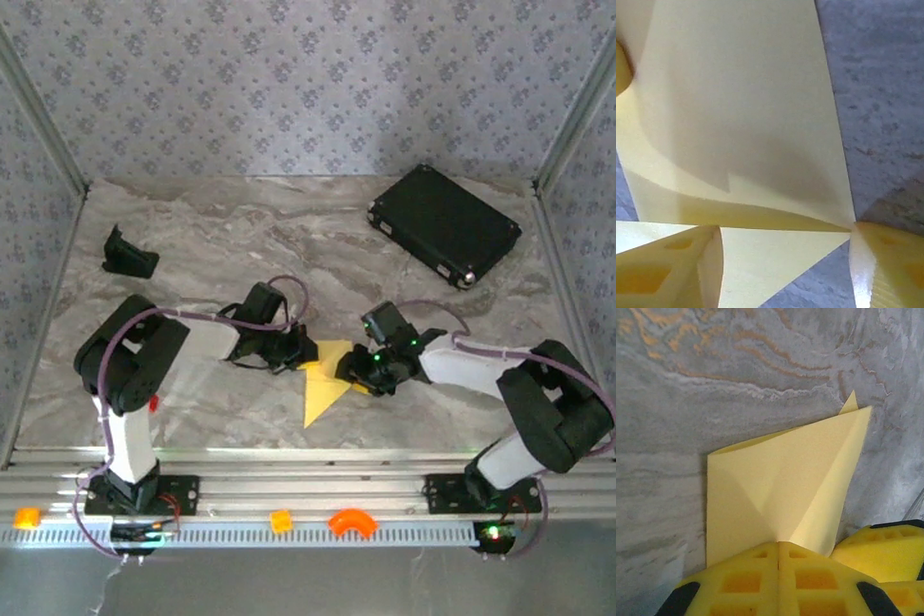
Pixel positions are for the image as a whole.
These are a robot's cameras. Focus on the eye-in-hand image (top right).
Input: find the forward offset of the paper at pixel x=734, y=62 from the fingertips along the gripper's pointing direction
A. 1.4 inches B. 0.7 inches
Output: B.
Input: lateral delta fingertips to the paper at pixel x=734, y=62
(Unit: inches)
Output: 0.5 inches left
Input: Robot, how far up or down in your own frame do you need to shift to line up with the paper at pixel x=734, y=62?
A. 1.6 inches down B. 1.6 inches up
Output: B.
